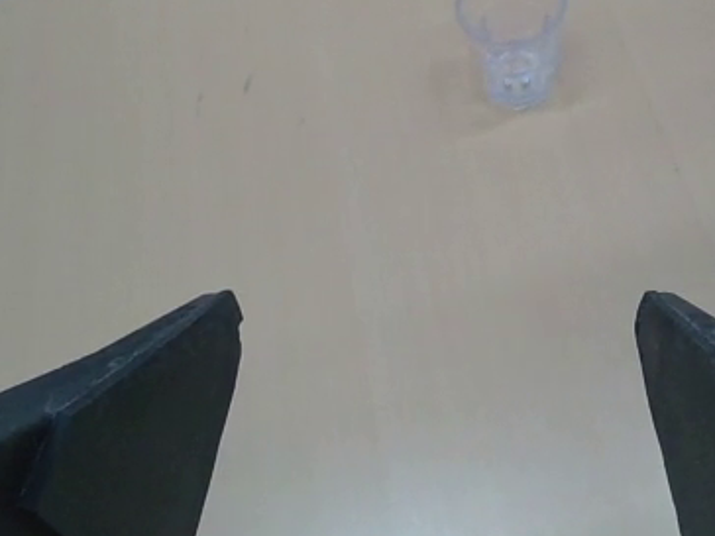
Along the camera's viewing axis, pixel 228,114 is 0.528 meters out.
Along the camera's viewing axis, pixel 627,85 is 0.461 meters out.
Along the camera's viewing axis, pixel 69,262 is 0.506 meters out.
Along the camera's viewing axis, pixel 609,42 is 0.479 meters out.
Along the camera's viewing axis, pixel 232,342 is 0.155 meters out.
